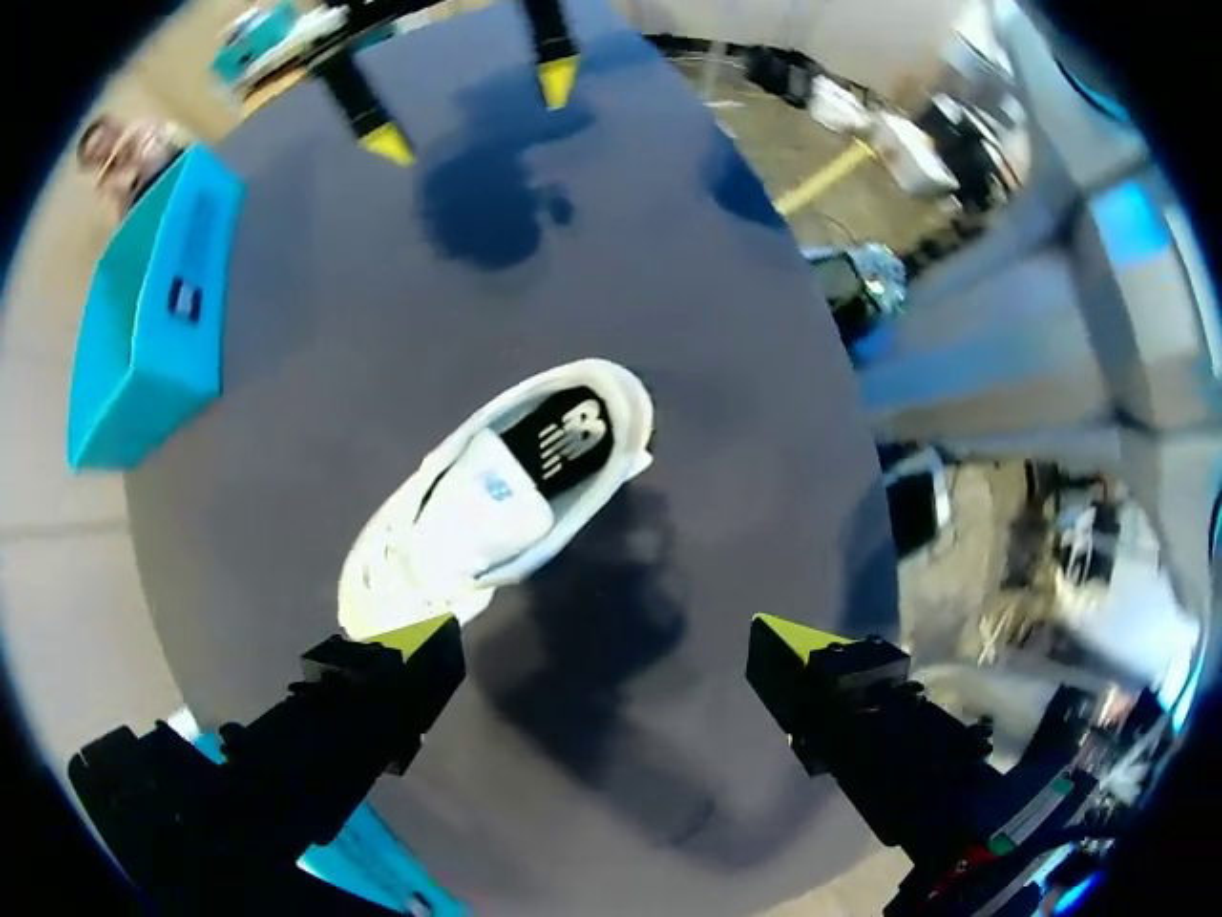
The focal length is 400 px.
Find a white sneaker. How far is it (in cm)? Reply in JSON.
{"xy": [510, 486], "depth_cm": 21.8}
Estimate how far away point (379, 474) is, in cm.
30.3
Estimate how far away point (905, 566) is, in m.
1.14
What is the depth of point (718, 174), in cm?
33.8
